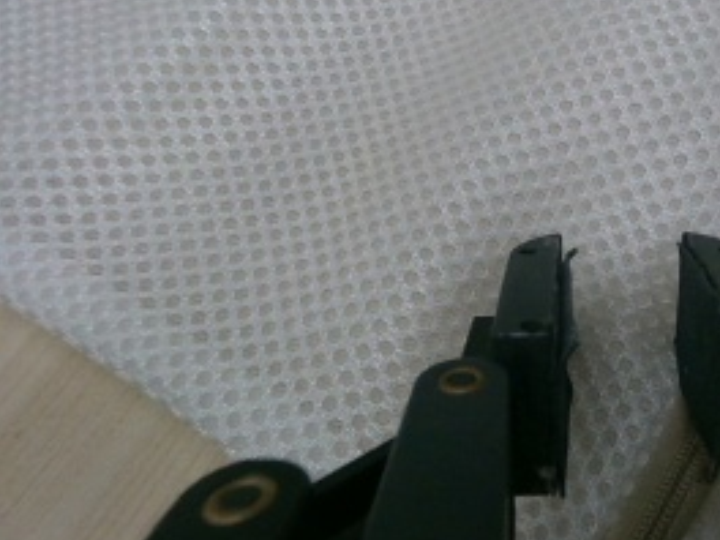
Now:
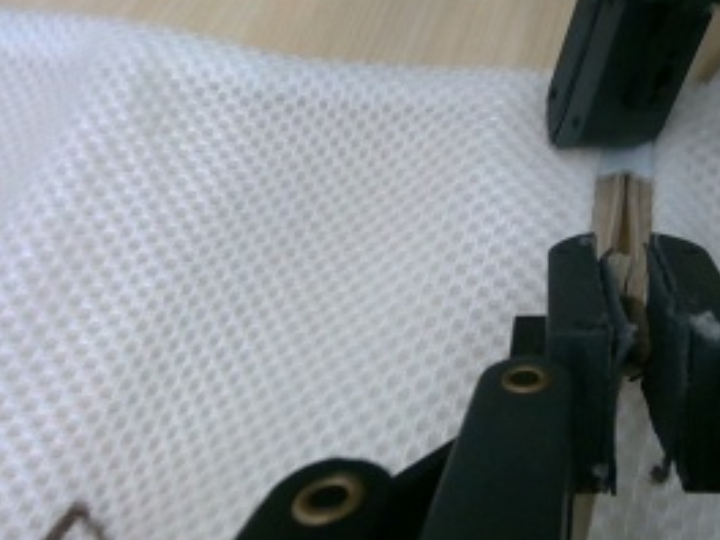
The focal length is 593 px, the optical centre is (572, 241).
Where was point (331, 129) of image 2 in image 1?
out of view
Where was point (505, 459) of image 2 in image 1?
on the gripper
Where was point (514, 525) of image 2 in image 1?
on the gripper
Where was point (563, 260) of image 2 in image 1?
on the gripper
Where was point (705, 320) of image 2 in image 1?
on the gripper
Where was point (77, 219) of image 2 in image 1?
out of view
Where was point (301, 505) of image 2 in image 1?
on the gripper
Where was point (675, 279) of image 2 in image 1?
on the gripper
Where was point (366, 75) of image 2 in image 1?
out of view
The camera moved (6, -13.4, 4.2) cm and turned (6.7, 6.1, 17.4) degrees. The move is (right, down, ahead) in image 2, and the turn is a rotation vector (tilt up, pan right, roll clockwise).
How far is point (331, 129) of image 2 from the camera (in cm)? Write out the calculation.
Match in image 1: out of view, so can't triangulate
Depth ≈ 15.5 cm
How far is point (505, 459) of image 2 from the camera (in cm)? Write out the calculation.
Match in image 1: it moves with the camera, so can't triangulate
Depth ≈ 5.7 cm
